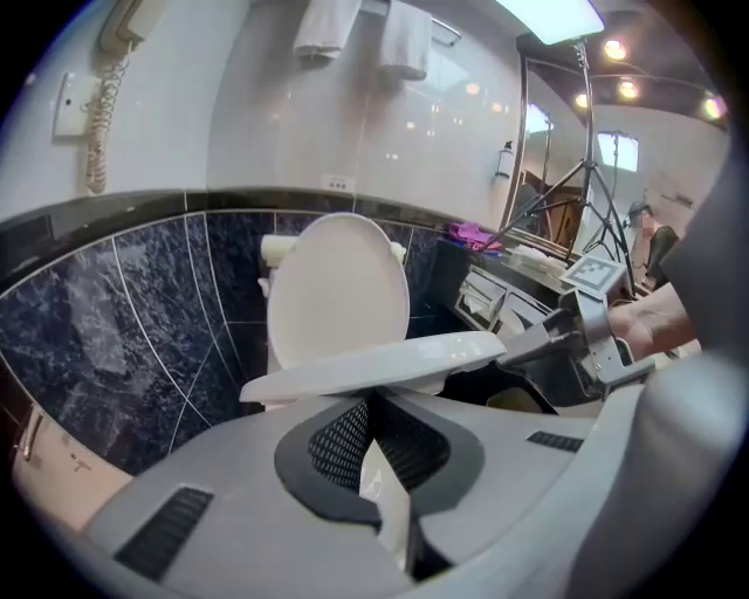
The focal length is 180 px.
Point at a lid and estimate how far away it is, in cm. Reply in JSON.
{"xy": [339, 294], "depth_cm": 41.3}
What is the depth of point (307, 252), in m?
0.36
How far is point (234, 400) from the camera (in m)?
0.56
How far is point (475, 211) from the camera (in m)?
0.64
